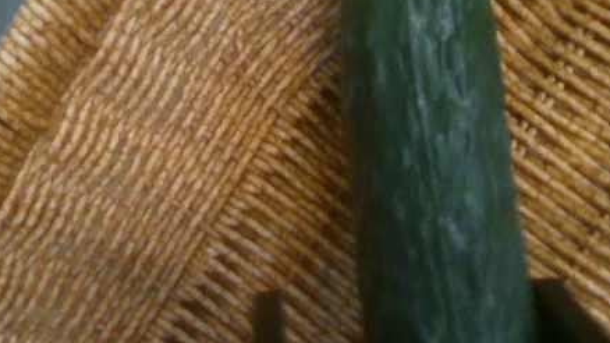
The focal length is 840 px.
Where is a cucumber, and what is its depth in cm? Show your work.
Location: (440, 202)
Endpoints: (353, 181), (510, 159)
Size in the image = √((510 − 353)² + (181 − 159)²) = 159 px
Actual size ≈ 3.7 cm
Depth = focal length × actual size / size in the image = 840 × 3.7 / 159 = 19.5 cm
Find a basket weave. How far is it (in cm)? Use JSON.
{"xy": [87, 272], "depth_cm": 22.8}
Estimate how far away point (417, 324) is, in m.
0.18
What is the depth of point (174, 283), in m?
0.24
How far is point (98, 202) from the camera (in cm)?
22.3
